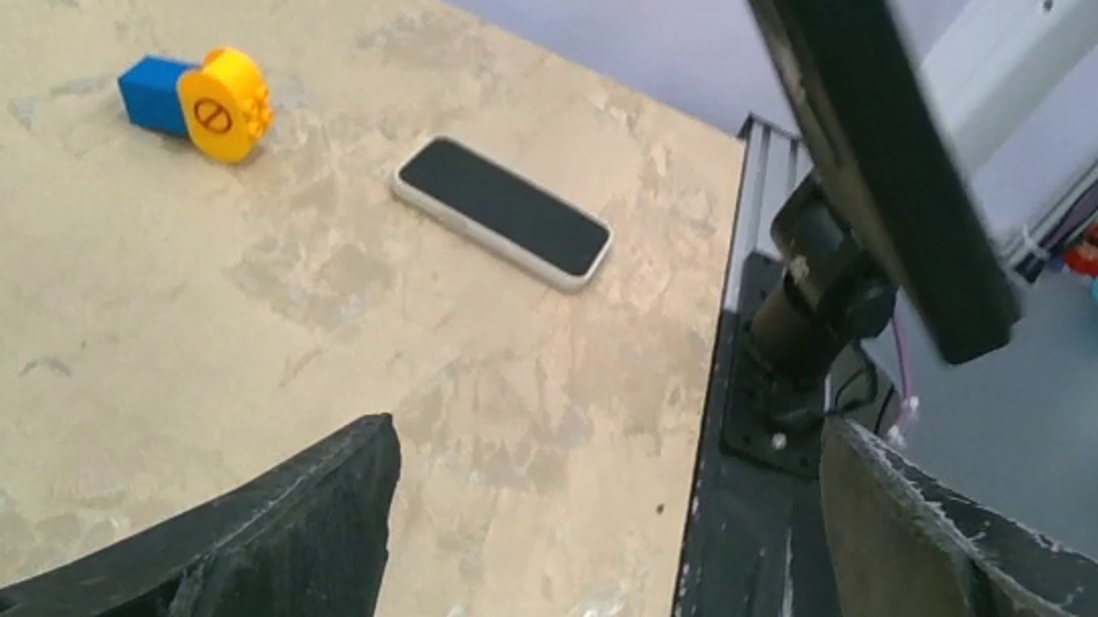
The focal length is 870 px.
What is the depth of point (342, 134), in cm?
60.6
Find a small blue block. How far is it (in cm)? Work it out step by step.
Location: (150, 81)
Opposite edges: (150, 127), (157, 57)
Span in pixels = sqrt((157 - 150)^2 + (127 - 57)^2) = 70 px
Physical span ≈ 4.3 cm
Distance = focal length * physical span / span in pixels = 870 * 4.3 / 70 = 53.4 cm
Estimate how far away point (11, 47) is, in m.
0.538
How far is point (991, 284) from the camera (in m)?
0.124
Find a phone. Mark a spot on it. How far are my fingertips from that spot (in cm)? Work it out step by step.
Where the fingertips would meet: pixel (607, 436), depth ≈ 14.8 cm
Phone: pixel (472, 195), depth ≈ 60.0 cm
Forward = object depth - fingertip depth = 60.0 - 14.8 = 45.2 cm
Right of the fingertips ≈ -11.8 cm
Down from the fingertips ≈ -9.1 cm
Straight-line distance = sqrt(forward^2 + right^2 + down^2) = sqrt(45.2^2 + (-11.8)^2 + (-9.1)^2) = 47.6 cm
